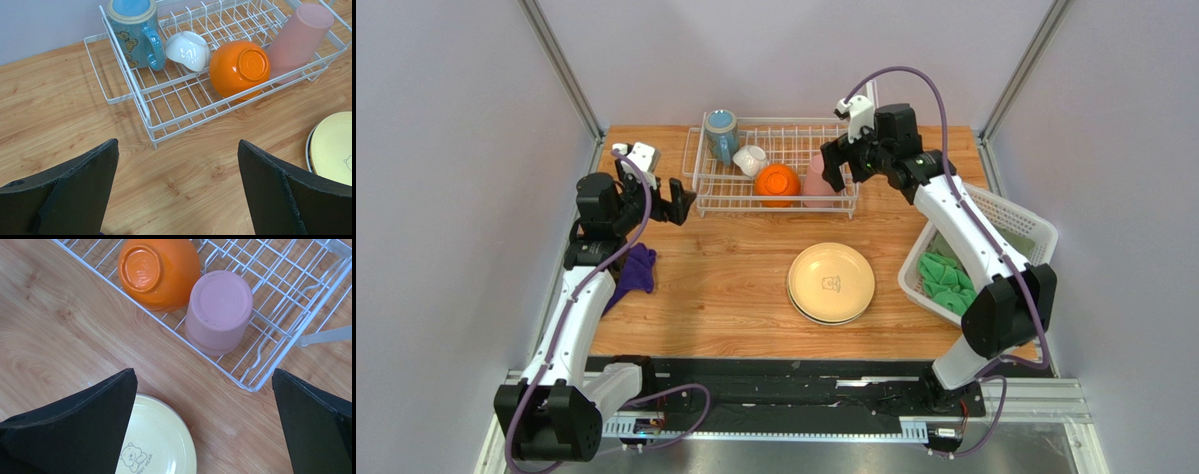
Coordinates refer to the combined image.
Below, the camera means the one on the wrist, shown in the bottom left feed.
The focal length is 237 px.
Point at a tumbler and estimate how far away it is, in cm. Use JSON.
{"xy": [219, 311], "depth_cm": 22.4}
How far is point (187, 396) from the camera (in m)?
0.385
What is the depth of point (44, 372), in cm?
38.8
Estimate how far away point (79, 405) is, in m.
0.087
